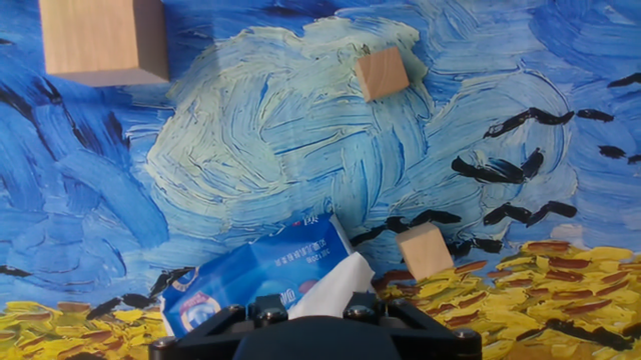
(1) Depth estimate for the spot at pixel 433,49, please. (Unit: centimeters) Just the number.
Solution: 34.8
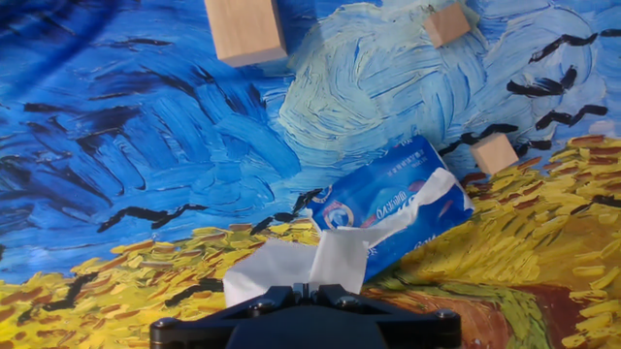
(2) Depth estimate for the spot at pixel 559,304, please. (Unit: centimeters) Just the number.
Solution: 46.8
